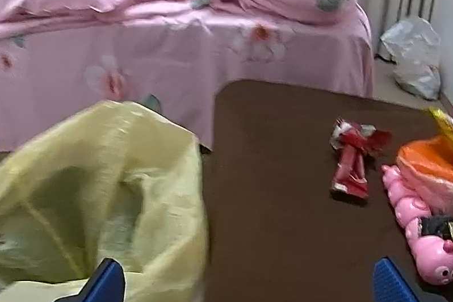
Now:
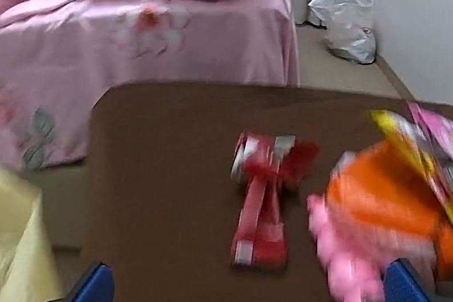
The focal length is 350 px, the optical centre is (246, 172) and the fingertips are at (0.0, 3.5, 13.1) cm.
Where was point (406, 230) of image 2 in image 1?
[449, 179]
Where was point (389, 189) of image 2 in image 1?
[438, 159]
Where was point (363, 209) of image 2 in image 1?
[421, 165]
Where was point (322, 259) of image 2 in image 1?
[391, 200]
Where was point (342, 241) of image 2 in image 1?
[406, 189]
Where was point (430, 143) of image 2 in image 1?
out of view
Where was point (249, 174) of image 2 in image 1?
[344, 143]
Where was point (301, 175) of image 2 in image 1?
[377, 153]
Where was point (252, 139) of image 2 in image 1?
[345, 123]
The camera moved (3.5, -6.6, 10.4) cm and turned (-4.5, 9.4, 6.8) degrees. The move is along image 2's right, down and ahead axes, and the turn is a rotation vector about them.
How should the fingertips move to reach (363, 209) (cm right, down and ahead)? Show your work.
Match in image 1: (421, 165)
Lens distortion: large, but it mostly cancels out here
Corrected for the turn = (421, 165) rotated by (4.5, -9.4, -6.8) degrees = (352, 122)
Parallax in y = 122 - 209 = -87 px
Pixels from centre = 122 - 172 = -50 px
Depth = (focal length · move down - pixels from centre · move ahead) / parallax = (350 · (-6.6) - (-50) · 10.4) / (-87) = (-2310 - (-520)) / (-87) = -1790 / (-87) = 20.6 cm
Right of the camera ≈ 7.2 cm
Down from the camera ≈ 2.3 cm
From the fingertips = (right, down, depth) - fingertips = (7.2, 2.3, 20.6) - (0.0, 3.5, 13.1) = (7.2, -1.2, 7.5) cm
If I closed now, would that point be between the fingertips? no
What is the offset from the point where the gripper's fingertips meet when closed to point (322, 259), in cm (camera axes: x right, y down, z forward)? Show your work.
Match in image 1: (391, 200)
Lens distortion: large, but it mostly cancels out here
Corrected for the turn = (391, 200) rotated by (4.5, -9.4, -6.8) degrees = (328, 159)
Parallax in y = 159 - 259 = -100 px
Pixels from centre = 159 - 172 = -13 px
Depth = (focal length · move down - pixels from centre · move ahead) / parallax = (350 · (-6.6) - (-13) · 10.4) / (-100) = (-2310 - (-135.2)) / (-100) = -2174.8 / (-100) = 21.7 cm
Right of the camera ≈ 4.9 cm
Down from the camera ≈ 5.6 cm
From the fingertips = (right, down, depth) - fingertips = (4.9, 5.6, 21.7) - (0.0, 3.5, 13.1) = (4.9, 2.1, 8.6) cm
If I closed now, would that point be between the fingertips? no
